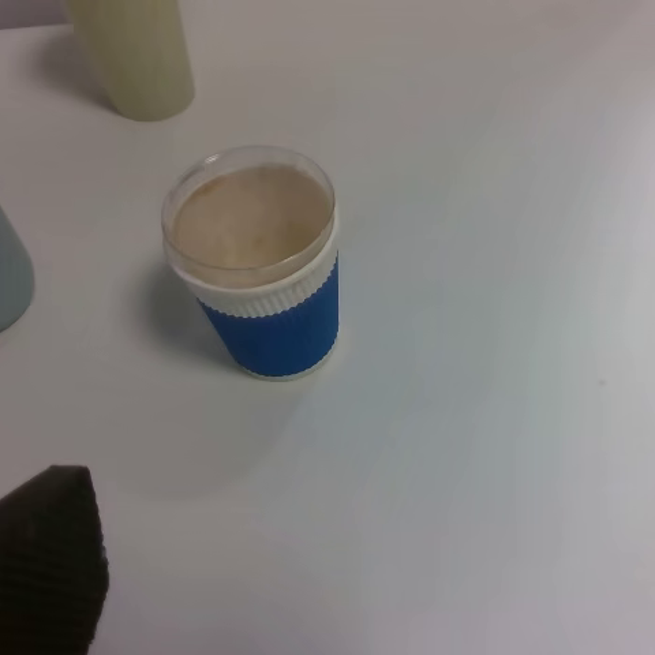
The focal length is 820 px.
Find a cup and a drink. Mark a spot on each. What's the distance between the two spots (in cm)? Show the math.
Cup: pixel (273, 313), depth ≈ 34.5 cm
Drink: pixel (249, 217), depth ≈ 36.7 cm
Gap in the image plane ≈ 4.6 cm
Depth gap = 36.7 - 34.5 = 2.2 cm
Distance = sqrt(gap in the image plane^2 + depth gap^2) = sqrt(4.6^2 + 2.2^2) = 5.1 cm
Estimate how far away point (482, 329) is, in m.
0.417
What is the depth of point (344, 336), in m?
0.416
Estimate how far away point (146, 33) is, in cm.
46.8
